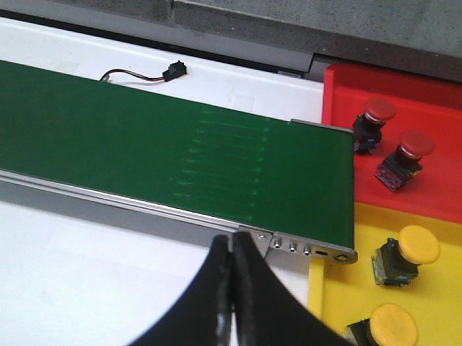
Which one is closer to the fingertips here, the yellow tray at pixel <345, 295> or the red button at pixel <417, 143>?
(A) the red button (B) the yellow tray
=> (B)
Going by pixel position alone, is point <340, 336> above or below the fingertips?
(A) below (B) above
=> (A)
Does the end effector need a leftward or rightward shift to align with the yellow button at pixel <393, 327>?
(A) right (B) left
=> (A)
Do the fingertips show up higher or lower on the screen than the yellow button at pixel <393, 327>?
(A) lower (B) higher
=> (B)
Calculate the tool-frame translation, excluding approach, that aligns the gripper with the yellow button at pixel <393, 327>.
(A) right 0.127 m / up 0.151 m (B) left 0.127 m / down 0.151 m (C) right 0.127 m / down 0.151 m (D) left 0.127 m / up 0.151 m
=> (C)
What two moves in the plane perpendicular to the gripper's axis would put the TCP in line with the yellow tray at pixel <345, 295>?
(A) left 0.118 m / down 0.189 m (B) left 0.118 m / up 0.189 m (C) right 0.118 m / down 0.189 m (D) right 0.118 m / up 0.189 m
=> (C)
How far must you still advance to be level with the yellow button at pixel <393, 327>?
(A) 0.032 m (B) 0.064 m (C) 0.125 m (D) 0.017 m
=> (C)
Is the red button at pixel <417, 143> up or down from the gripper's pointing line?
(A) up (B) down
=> (B)
